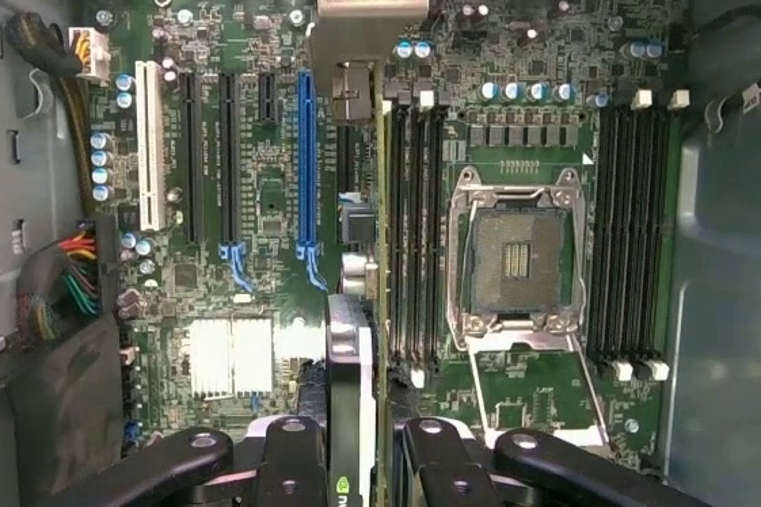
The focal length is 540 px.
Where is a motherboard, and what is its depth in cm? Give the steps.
Location: (533, 147)
Endpoints: (96, 189), (673, 214)
Size in the image = √((673 - 96)² + (214 - 189)²) = 578 px
Real size ≈ 31.6 cm
Depth = focal length × real size / size in the image = 540 × 31.6 / 578 = 29.5 cm
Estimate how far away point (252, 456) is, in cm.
10.2
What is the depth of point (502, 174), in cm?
29.2
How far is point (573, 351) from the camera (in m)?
0.301
